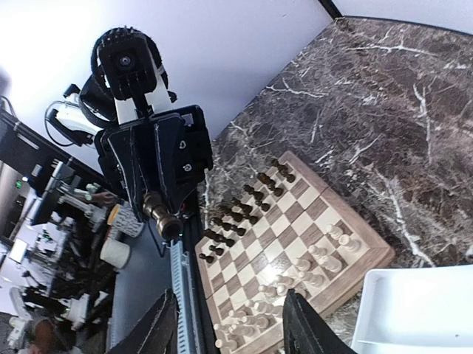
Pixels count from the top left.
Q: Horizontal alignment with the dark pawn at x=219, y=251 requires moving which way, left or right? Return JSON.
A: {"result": "left"}
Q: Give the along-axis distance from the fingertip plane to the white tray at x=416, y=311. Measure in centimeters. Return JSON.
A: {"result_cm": 5.3}
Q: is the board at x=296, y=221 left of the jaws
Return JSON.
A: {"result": false}
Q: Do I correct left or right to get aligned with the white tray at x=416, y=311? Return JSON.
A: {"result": "right"}
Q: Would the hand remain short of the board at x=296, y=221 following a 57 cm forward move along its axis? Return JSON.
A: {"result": false}
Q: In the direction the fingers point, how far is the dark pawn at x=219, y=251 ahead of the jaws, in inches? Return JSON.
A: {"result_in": 11.5}
